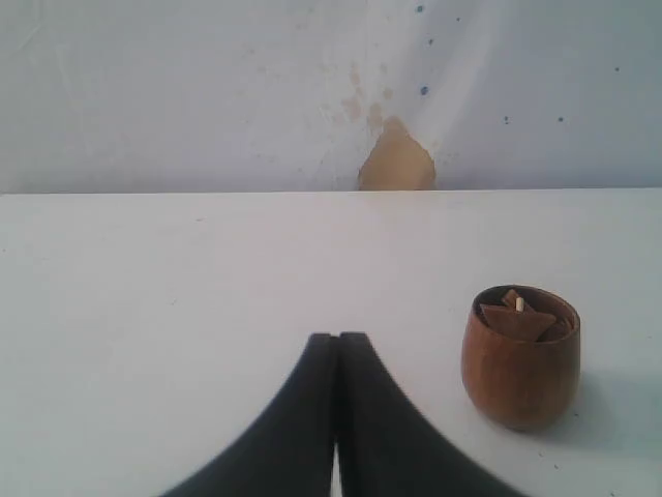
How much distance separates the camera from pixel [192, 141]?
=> 75.1cm.
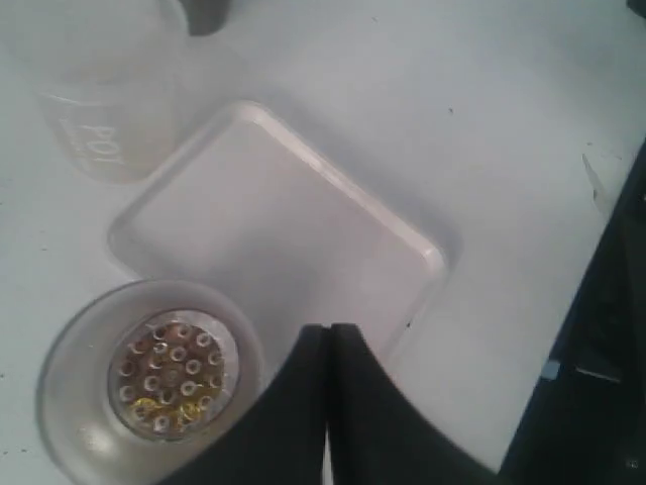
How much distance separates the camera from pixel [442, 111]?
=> 50.8cm.
